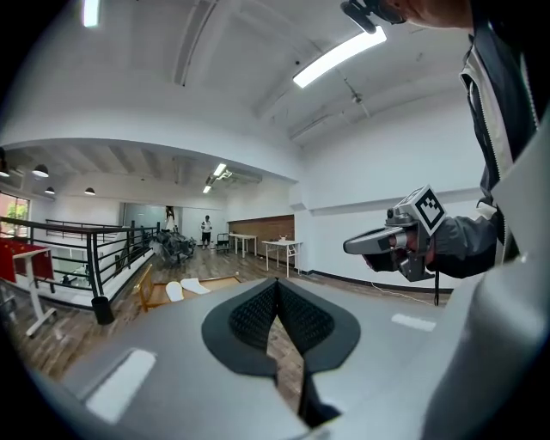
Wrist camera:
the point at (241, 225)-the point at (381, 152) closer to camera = The point at (381, 152).
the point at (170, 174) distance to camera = 488 centimeters.
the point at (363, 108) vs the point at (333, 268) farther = The point at (333, 268).
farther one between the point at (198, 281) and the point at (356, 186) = The point at (356, 186).
